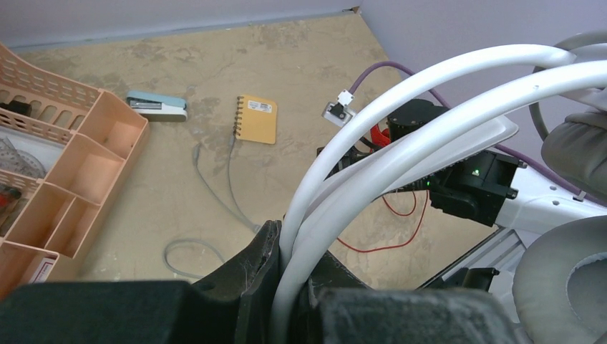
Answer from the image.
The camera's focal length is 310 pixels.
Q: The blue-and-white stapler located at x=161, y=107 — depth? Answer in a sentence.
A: The depth at the blue-and-white stapler located at x=161, y=107 is 22.1 inches.
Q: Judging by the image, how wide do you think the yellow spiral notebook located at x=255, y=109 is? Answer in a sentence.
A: Edge to edge, the yellow spiral notebook located at x=255, y=109 spans 3.4 inches.
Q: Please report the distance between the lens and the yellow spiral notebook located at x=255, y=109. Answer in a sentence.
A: The camera sees the yellow spiral notebook located at x=255, y=109 at a depth of 25.3 inches.
